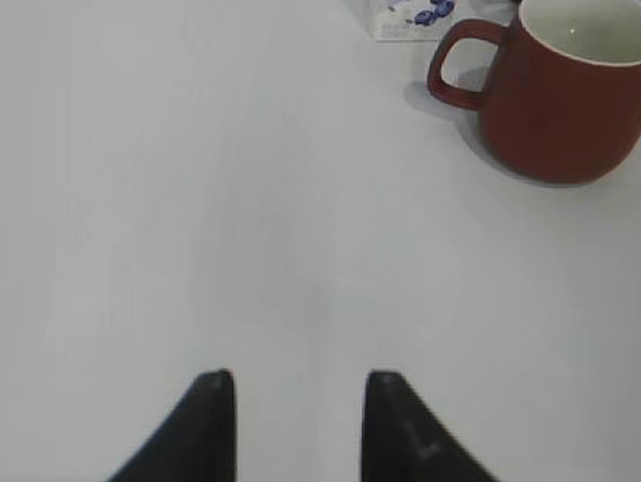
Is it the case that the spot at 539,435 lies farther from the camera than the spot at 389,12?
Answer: No
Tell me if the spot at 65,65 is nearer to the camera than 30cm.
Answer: No
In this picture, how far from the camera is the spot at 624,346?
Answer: 35.4cm from the camera.
